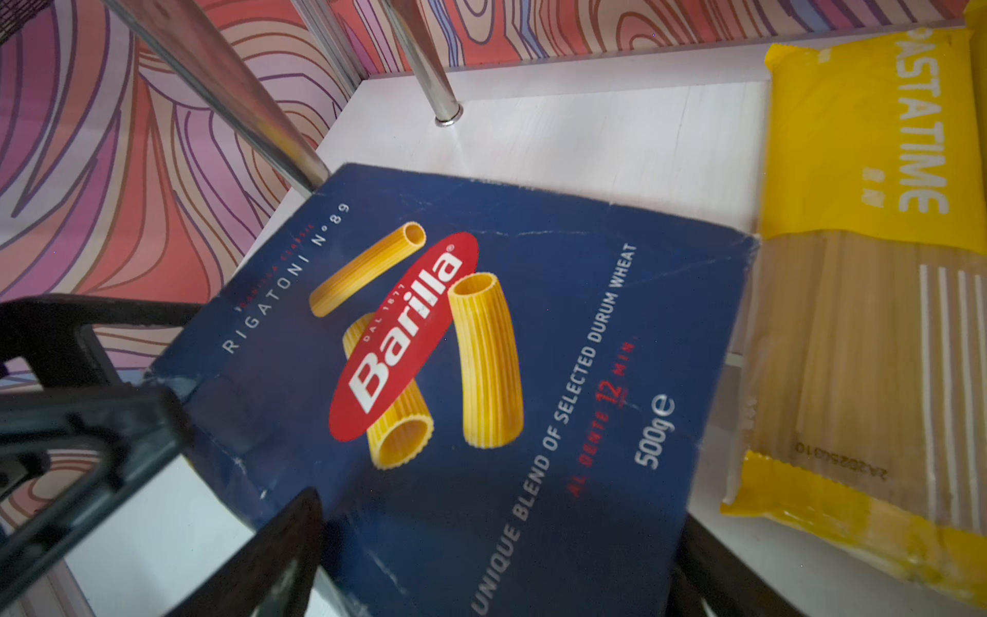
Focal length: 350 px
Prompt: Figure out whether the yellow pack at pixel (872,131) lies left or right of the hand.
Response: right

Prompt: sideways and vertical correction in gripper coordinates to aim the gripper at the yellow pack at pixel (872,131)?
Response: 20.7cm right, 8.3cm up

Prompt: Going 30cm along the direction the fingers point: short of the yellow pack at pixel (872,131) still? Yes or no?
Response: No

